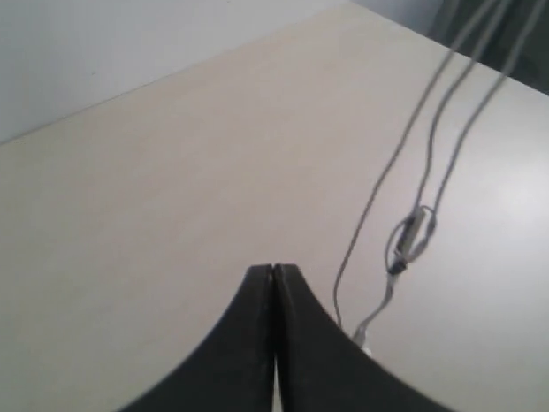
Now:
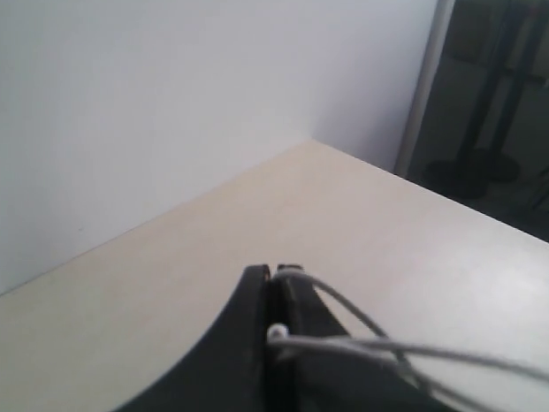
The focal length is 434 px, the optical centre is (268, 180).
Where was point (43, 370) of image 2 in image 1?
[71, 221]
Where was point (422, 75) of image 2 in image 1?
out of view
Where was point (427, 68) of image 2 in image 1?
out of view
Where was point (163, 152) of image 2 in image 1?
out of view
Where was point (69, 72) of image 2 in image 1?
out of view
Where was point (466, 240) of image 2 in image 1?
[534, 120]
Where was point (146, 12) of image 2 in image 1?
out of view
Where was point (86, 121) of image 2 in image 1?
out of view
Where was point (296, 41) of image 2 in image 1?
out of view
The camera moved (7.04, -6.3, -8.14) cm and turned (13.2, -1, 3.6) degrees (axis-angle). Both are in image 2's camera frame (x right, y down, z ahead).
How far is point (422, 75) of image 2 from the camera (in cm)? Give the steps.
Match in image 1: out of view, so can't triangulate
Depth ≈ 130.8 cm
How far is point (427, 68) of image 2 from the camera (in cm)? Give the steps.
Match in image 1: out of view, so can't triangulate
Depth ≈ 129.1 cm
